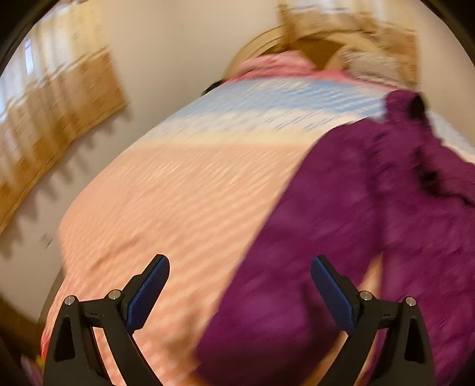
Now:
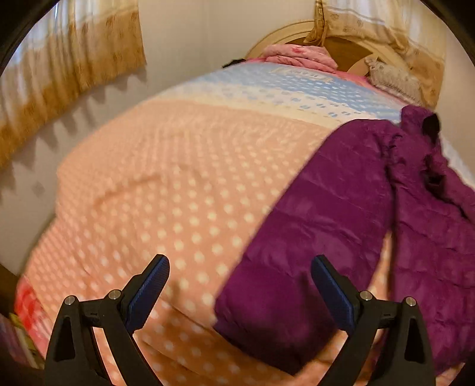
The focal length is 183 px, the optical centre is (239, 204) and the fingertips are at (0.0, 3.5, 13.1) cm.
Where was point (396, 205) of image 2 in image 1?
[383, 225]
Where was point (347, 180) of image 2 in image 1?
[325, 209]
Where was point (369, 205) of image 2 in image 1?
[351, 235]
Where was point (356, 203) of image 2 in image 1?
[336, 235]
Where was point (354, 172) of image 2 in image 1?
[333, 196]
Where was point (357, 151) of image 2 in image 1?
[336, 167]
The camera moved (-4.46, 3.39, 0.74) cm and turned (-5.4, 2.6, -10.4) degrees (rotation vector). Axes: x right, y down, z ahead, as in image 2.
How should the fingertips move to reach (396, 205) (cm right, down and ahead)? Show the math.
Match in image 1: (383, 225)
Lens distortion: too large to triangulate
Estimated depth ≈ 16.8 cm
Right of the camera ≈ 19.9 cm
Down from the camera ≈ 0.2 cm
Offset = (right, down, depth) - fingertips = (19.9, 0.2, 16.8) - (0.0, 3.5, 13.1) = (19.9, -3.3, 3.7) cm
Would closing now pinch that exact spot? no
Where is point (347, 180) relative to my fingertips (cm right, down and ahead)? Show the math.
Match in image 1: (325, 209)
Lens distortion: too large to triangulate
Estimated depth ≈ 19.5 cm
Right of the camera ≈ 13.2 cm
Down from the camera ≈ -2.9 cm
Offset = (right, down, depth) - fingertips = (13.2, -2.9, 19.5) - (0.0, 3.5, 13.1) = (13.2, -6.4, 6.4) cm
Would closing now pinch that exact spot? no
